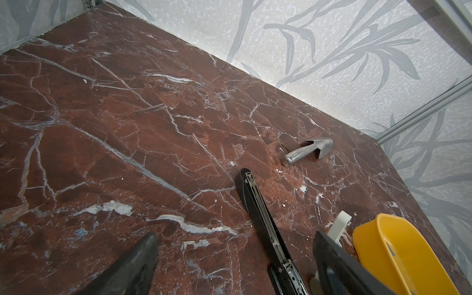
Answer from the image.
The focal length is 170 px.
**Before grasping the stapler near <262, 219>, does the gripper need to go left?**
No.

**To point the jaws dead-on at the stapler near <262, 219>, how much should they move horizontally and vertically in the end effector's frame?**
Right by 1.7 inches / down by 4.7 inches.

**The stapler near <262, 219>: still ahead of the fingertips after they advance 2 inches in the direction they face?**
Yes.

